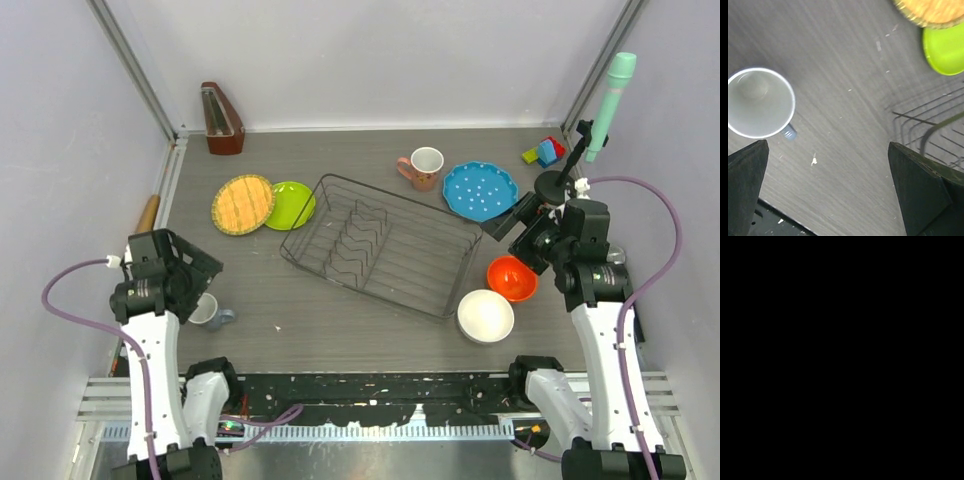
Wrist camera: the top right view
depth from camera for the surface at 948,64
39.3 cm
the camera and the small cup seen at 756,102 less than 20 cm apart? True or false?
false
Give the depth of the surface at 878,177 relative to the camera.
42.3 cm
Seen from the camera, which is farther off, the surface at 737,61 or the surface at 962,165?
the surface at 962,165
Depth of the surface at 730,101 from the viewer?
22.4 cm
